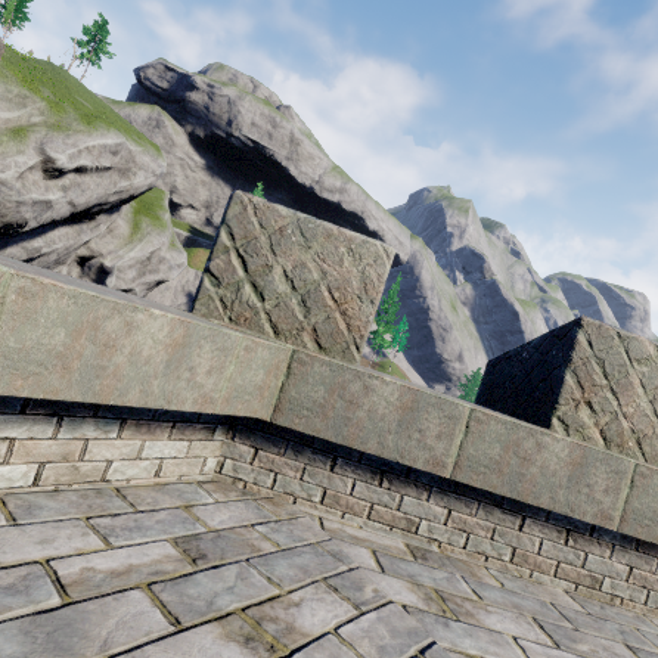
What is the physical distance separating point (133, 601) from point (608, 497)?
337cm

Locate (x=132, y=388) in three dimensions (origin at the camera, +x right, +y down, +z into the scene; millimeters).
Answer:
(-994, 294, 2324)

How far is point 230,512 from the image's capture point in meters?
2.89

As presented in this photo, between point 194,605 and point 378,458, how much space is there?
6.06 ft

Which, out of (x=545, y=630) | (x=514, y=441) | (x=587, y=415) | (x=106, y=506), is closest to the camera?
(x=106, y=506)

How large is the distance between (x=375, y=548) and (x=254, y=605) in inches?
51.7

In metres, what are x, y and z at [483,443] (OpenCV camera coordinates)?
(1.08, 0.80, 3.52)

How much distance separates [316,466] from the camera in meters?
3.45

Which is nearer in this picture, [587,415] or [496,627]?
[496,627]

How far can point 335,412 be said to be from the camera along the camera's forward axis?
3316 mm

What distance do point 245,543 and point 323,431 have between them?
0.94 m

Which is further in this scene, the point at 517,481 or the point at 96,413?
the point at 517,481

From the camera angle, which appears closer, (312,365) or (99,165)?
(312,365)

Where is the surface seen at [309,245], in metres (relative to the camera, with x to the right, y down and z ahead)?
(-0.16, -0.65, 3.60)

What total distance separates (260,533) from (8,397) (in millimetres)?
1560

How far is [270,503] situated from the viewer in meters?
3.27

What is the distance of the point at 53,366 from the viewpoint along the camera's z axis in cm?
198

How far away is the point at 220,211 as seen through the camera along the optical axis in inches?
3004

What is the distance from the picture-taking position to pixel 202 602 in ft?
6.39

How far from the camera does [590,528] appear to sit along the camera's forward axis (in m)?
3.80

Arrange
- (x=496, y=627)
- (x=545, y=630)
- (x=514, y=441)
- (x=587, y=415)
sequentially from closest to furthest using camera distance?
(x=496, y=627), (x=545, y=630), (x=514, y=441), (x=587, y=415)

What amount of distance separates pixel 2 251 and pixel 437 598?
1506 inches

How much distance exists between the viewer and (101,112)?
3878cm
